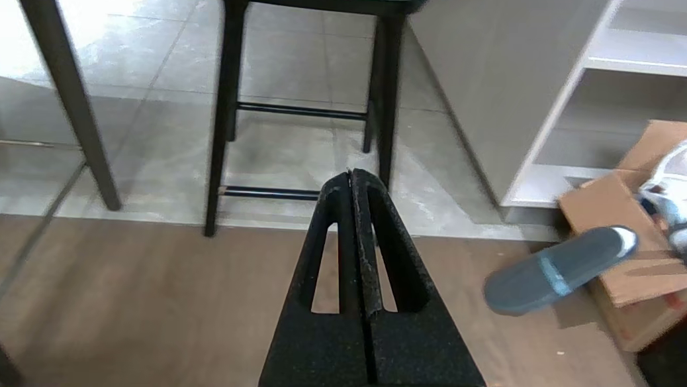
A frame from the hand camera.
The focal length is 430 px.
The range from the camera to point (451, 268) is 39.5 in.
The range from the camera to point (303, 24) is 78.3 in.
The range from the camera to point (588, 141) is 50.0 in.
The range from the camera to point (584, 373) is 33.5 in.
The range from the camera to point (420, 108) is 60.6 in.
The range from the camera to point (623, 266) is 32.9 in.
